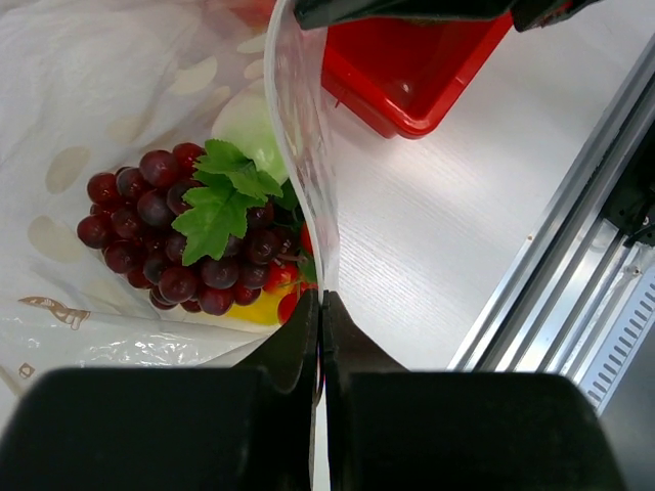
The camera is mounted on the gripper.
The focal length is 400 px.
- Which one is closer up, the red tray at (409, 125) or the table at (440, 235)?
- the red tray
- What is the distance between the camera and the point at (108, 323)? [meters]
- 0.317m
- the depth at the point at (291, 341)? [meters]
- 0.095m
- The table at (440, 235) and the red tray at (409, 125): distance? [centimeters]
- 12.5cm
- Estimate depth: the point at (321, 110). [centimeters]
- 36.2cm
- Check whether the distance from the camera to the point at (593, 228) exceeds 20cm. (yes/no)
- yes
